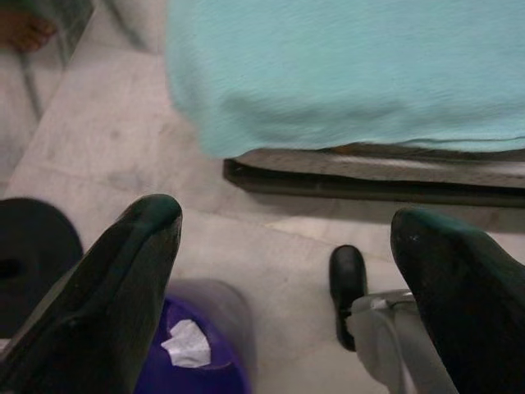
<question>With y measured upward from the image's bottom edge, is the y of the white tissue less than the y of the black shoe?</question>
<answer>Yes.</answer>
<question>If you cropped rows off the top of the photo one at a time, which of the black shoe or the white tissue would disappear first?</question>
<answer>The black shoe.</answer>
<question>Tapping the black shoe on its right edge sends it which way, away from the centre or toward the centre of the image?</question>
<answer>Toward the centre.</answer>
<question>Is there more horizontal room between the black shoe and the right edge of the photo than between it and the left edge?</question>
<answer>No.</answer>
